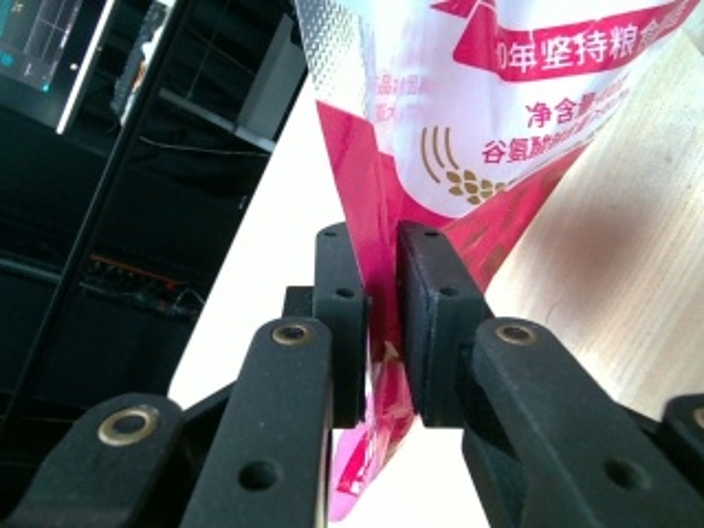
**How far is pixel (x=269, y=113) from me, looking through this camera?**
1.65 m

**Can you see whether the pink-red bag at (x=496, y=122) or pixel (x=185, y=115) is farther from the camera?**
pixel (x=185, y=115)

**How far back from the lens is pixel (x=82, y=159)?**
1.52 m

**Give me the range from the camera to pixel (x=20, y=210).**
1.68 m

